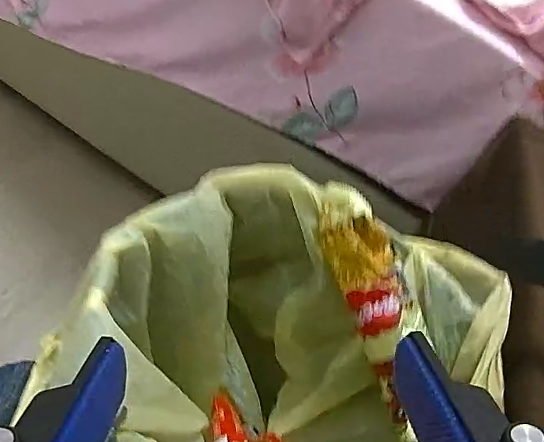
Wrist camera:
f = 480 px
### Tell me: point x=153, y=26 or point x=96, y=94, which is nearer the camera? Tell me briefly.
Looks like point x=153, y=26.

### Tell me: point x=267, y=93 or point x=150, y=311, which is nearer the camera? Tell me briefly.
Looks like point x=150, y=311.

### Tell me: point x=321, y=264 or point x=460, y=16, which is nearer the camera? Tell me briefly.
Looks like point x=321, y=264.

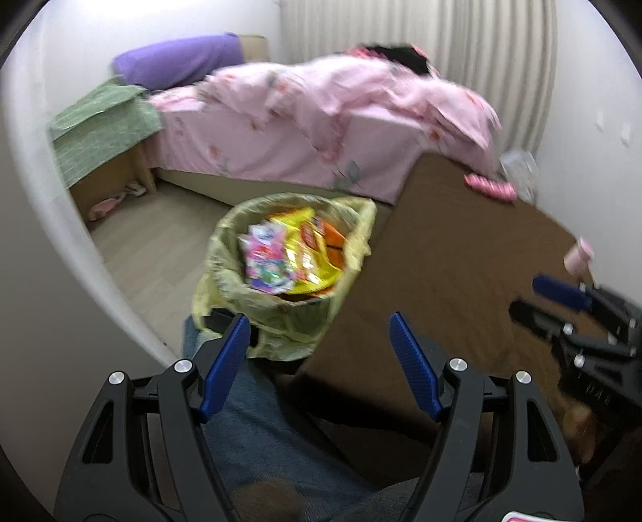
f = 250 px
### Tell me: point x=286, y=155 or point x=359, y=161, which is nearer the camera? Tell me briefly.
Looks like point x=359, y=161.

### Tell me: point x=303, y=308 or point x=321, y=255, which is nearer the camera? Tell me briefly.
Looks like point x=303, y=308.

### Tell me: point x=311, y=121 or point x=162, y=169, which is nearer the camera? Tell me briefly.
Looks like point x=311, y=121.

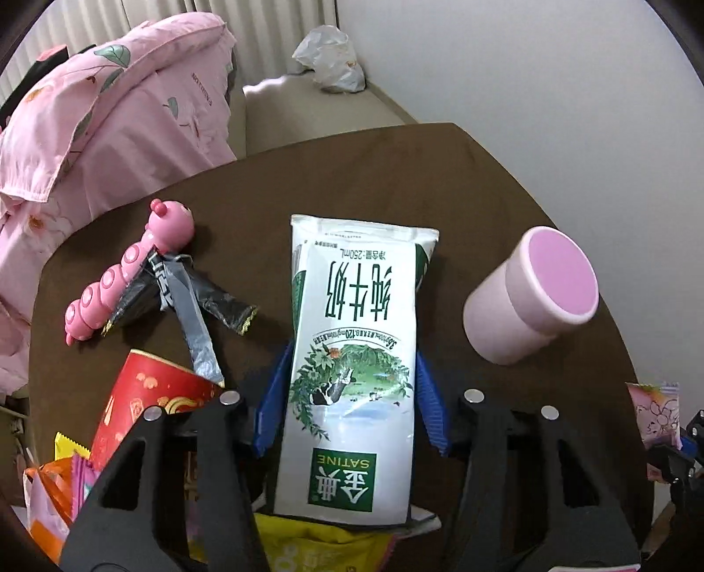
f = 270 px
### Tell me: point x=509, y=327 or point x=223, y=350, which is nearer the camera? Tell me briefly.
Looks like point x=509, y=327.

### Tell me: point x=122, y=254 or point x=177, y=421, which is nearer the camera? Tell me briefly.
Looks like point x=177, y=421.

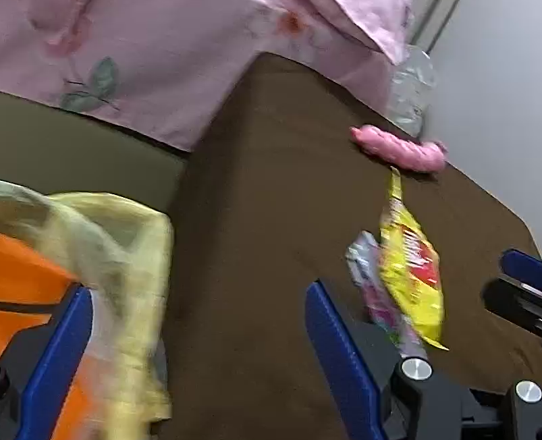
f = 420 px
### Tell me: point x=500, y=399 or point x=132, y=283, which is nearer the camera? Tell me briefly.
Looks like point x=500, y=399.

### Tell me: point x=163, y=113 or point x=44, y=247, which is nearer the camera? Tell me briefly.
Looks like point x=44, y=247.

